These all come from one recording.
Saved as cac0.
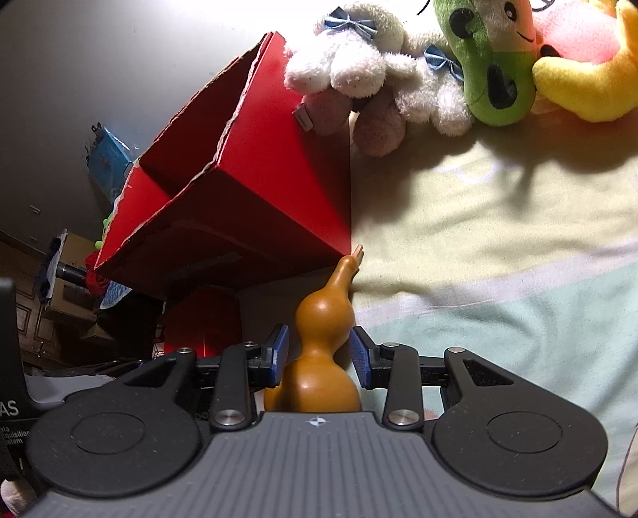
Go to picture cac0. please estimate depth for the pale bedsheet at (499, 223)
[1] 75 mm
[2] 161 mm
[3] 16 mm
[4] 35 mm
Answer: 2
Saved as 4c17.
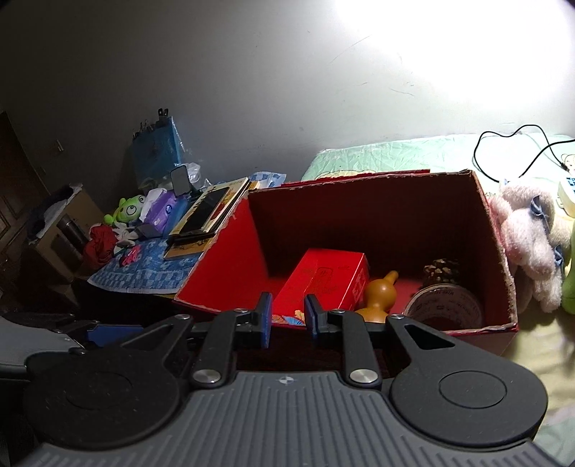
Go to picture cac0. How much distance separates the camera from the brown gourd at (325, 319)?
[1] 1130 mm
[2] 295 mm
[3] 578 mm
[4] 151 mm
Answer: 4
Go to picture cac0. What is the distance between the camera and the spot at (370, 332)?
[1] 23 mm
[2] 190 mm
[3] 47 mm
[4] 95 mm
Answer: 2
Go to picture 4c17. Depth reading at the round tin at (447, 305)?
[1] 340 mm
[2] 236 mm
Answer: 2
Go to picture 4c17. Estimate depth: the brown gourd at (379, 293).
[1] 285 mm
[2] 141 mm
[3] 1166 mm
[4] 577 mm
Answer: 1
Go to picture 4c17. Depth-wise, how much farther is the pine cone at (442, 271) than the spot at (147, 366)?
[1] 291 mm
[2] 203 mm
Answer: 2
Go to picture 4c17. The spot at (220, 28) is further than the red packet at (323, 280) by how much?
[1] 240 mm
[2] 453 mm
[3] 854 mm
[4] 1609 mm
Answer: 1
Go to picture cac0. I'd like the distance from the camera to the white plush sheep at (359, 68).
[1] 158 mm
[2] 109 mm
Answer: 1
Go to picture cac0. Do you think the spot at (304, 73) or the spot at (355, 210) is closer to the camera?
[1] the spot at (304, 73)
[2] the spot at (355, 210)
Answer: 1
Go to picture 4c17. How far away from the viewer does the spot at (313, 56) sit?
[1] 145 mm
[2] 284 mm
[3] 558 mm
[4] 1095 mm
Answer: 3
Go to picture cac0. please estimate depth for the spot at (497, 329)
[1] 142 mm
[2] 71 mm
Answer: 1
